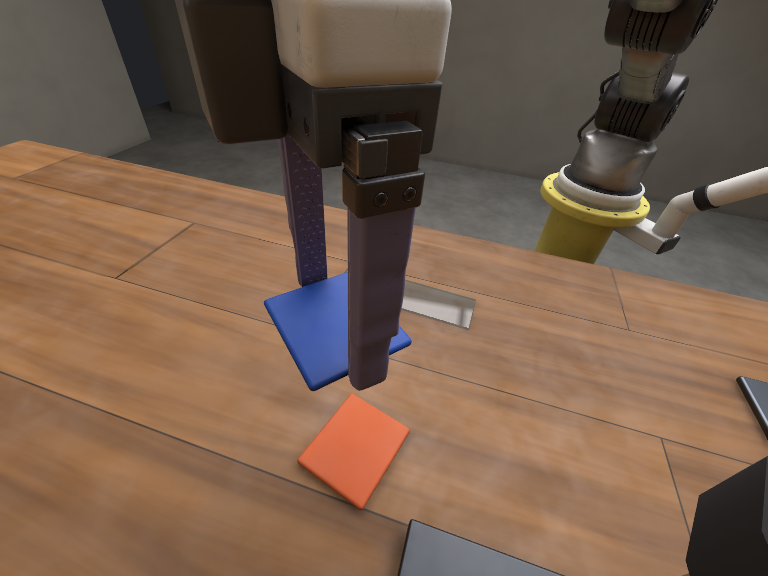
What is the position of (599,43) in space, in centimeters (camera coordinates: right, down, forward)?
(135.3, -153.5, 222.7)

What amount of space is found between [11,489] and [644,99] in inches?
29.64

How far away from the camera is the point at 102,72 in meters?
2.44

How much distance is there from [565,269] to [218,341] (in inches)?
16.99

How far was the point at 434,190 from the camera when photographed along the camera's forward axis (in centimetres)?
256.5

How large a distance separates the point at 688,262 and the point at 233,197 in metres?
2.53

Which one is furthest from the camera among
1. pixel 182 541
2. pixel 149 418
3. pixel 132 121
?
pixel 132 121

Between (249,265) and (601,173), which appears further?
(601,173)

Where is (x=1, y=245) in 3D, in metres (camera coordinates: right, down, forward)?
(-0.467, -0.052, 0.433)

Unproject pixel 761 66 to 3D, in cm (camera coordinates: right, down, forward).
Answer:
(221.2, -129.8, 207.9)

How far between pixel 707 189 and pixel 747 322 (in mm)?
198

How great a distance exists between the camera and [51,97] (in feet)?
7.22

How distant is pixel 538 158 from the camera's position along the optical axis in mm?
2742

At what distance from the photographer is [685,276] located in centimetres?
197.1

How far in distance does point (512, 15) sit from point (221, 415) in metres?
2.87

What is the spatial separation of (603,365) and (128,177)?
73.1 cm

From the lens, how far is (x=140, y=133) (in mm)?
2819

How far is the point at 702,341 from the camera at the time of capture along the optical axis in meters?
0.39

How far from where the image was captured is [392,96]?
0.10m

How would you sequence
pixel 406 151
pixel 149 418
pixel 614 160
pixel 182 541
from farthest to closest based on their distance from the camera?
pixel 614 160 → pixel 149 418 → pixel 182 541 → pixel 406 151

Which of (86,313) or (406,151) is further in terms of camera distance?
(86,313)

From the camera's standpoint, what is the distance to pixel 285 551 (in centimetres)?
22.5

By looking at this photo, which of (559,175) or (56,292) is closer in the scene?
(56,292)
